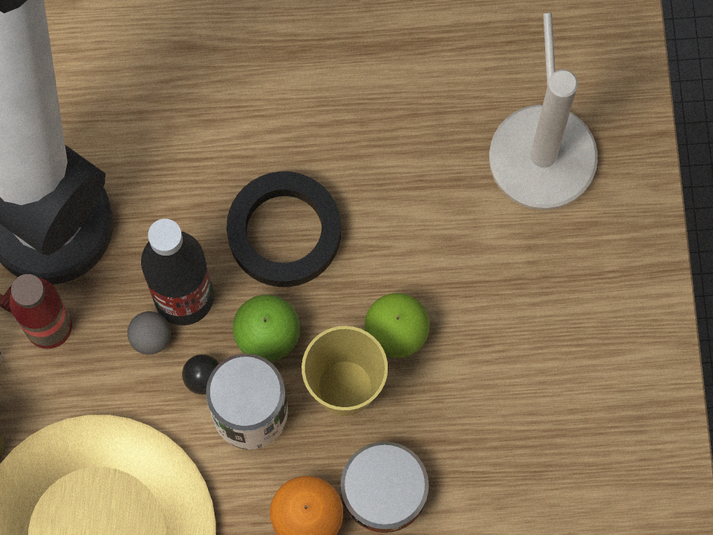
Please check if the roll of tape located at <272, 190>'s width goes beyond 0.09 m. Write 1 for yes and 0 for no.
1
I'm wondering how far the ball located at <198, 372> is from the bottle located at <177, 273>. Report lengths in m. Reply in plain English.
Approximately 0.14 m.
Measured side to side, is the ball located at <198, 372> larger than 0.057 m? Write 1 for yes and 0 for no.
0
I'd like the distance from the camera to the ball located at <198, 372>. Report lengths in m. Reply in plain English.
The ball located at <198, 372> sits about 2.17 m away.
